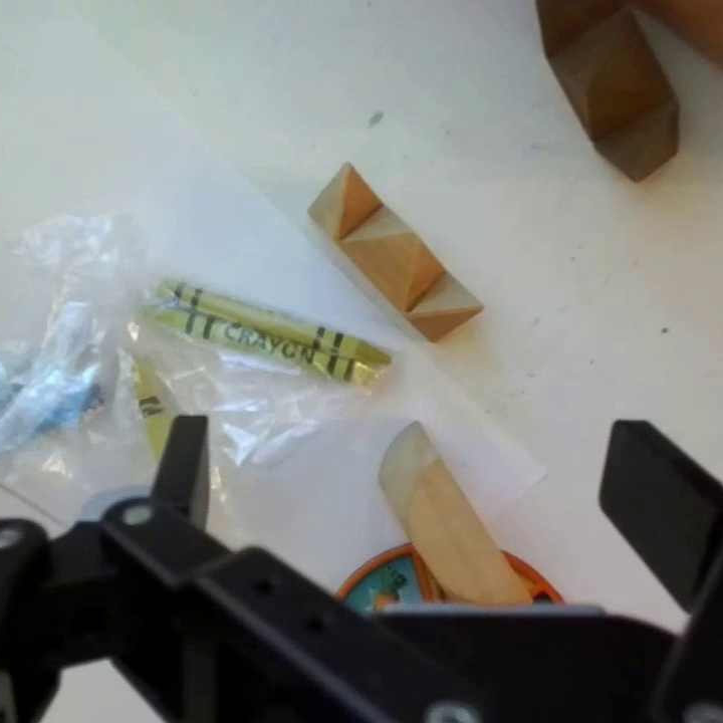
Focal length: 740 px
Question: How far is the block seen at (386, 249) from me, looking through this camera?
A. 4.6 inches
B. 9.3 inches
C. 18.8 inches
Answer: B

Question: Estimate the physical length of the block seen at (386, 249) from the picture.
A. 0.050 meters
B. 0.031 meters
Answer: B

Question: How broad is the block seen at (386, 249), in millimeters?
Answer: 20 millimeters

